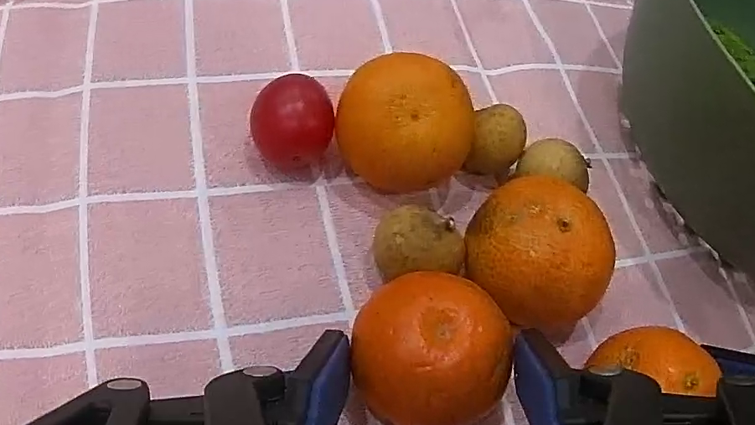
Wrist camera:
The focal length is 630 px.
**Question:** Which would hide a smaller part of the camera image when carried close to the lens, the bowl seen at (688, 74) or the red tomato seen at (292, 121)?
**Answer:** The red tomato

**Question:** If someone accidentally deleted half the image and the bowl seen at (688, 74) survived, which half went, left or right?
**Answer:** Left

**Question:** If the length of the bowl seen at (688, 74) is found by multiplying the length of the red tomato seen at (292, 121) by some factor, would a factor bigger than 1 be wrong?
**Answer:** No

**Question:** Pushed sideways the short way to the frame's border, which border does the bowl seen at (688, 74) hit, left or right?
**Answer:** Right

